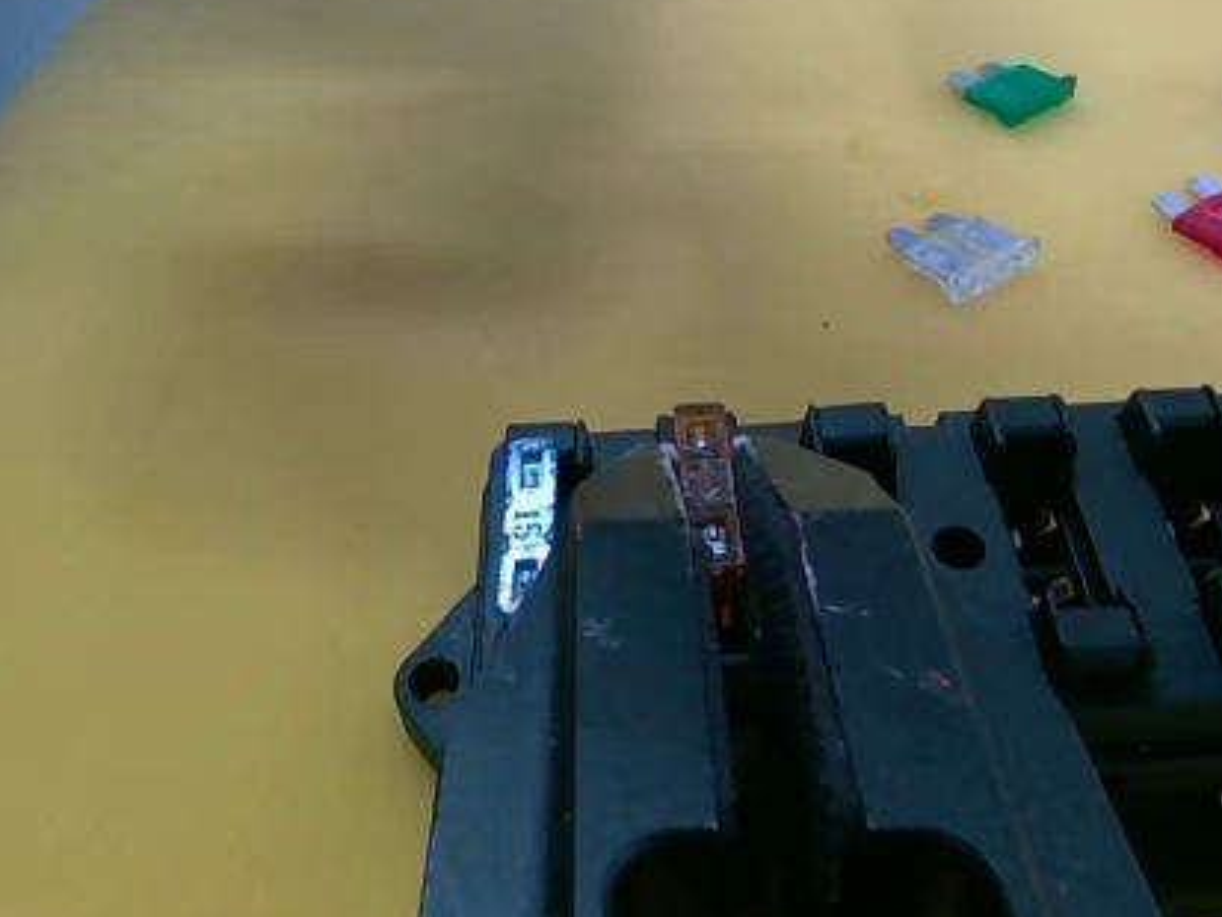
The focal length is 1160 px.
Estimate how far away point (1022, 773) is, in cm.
6.2
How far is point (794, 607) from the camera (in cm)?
7.3
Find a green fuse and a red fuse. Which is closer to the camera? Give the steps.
Green fuse: pixel (1016, 93), depth: about 22.5 cm
Red fuse: pixel (1220, 217), depth: about 19.4 cm
Compare the depths: 19.4 < 22.5
Closer: red fuse
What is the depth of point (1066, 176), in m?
0.214
